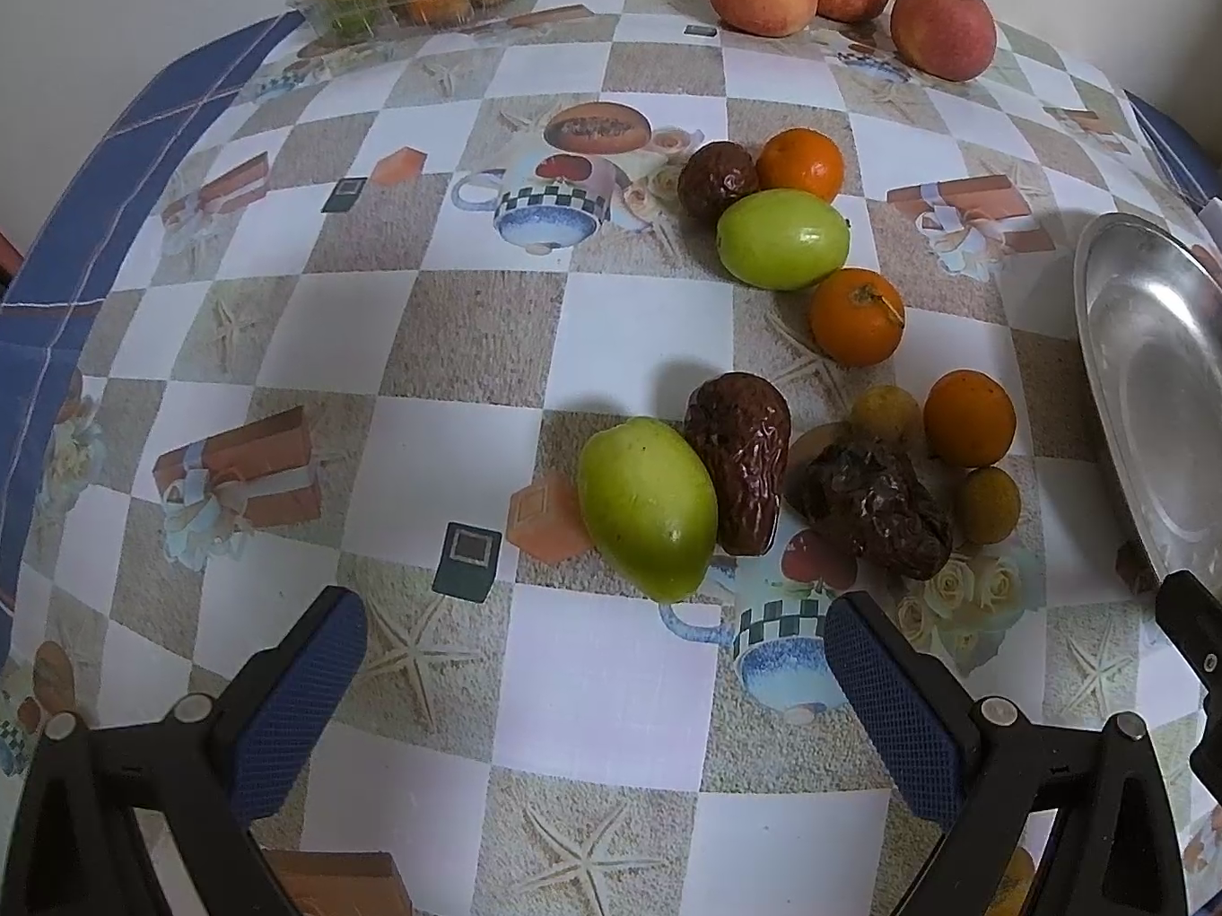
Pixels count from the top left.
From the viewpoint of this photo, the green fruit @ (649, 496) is 144 mm away.
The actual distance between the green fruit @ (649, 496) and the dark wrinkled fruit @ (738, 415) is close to 38 mm.
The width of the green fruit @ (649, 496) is 36 mm.
